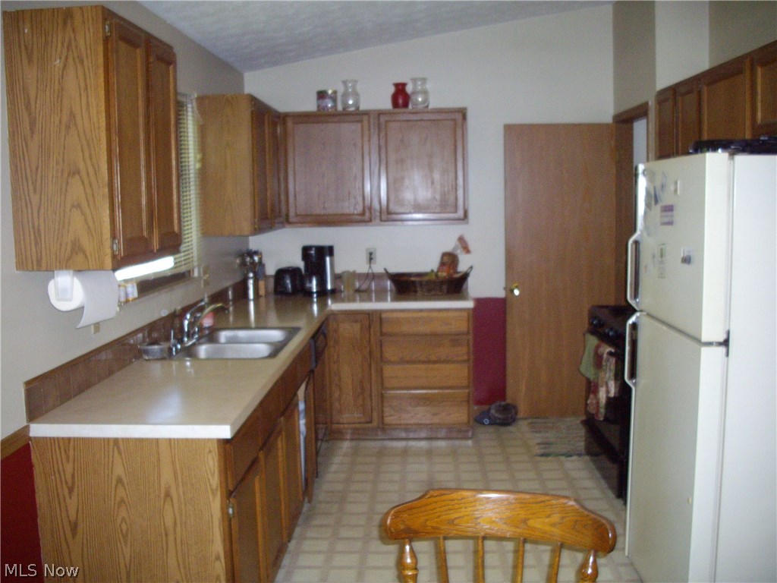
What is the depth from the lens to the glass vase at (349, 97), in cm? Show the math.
Edge pixels: (350, 79), (350, 111)
Actual size across the view ≈ 21.4 cm
Size in pixels = 111 - 79 = 32 px
Focal length ≈ 830 px
Depth = focal length × actual size / size in pixels = 830 × 21.4 / 32 = 555.1 cm
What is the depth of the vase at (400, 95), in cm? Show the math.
Edge pixels: (400, 81), (400, 109)
Actual size across the view ≈ 18.3 cm
Size in pixels = 109 - 81 = 28 px
Depth = focal length × actual size / size in pixels = 830 × 18.3 / 28 = 542.5 cm
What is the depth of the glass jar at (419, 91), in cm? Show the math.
Edge pixels: (420, 77), (420, 109)
Actual size across the view ≈ 21.5 cm
Size in pixels = 109 - 77 = 32 px
Depth = focal length × actual size / size in pixels = 830 × 21.5 / 32 = 557.7 cm
